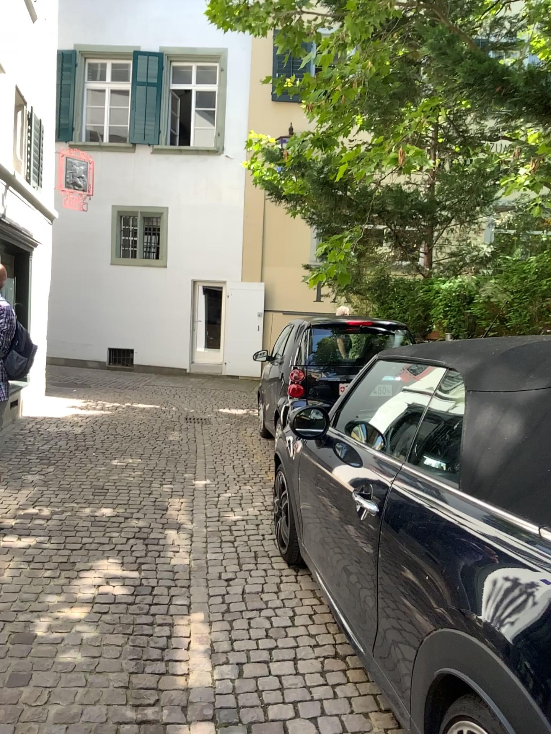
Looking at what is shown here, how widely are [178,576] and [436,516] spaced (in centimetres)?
217

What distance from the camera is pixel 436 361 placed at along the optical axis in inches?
81.3

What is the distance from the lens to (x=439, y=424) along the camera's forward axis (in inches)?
73.3

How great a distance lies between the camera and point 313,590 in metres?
3.30

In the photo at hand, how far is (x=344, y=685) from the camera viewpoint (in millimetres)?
2438

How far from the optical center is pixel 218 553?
149 inches

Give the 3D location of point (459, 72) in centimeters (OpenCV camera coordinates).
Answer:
(129, -207, 430)

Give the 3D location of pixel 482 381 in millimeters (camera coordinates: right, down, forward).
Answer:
(611, 49, 1818)

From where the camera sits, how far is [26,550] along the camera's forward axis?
366cm

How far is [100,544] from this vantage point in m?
3.82

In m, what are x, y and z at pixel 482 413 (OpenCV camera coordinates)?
(0.59, 0.14, 1.74)

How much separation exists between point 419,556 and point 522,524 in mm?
362

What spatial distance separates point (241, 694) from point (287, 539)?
1507 millimetres

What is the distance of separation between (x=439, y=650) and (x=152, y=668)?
1.47 m

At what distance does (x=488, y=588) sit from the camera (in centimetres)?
136

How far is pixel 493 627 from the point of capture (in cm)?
133

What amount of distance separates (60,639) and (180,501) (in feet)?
6.79
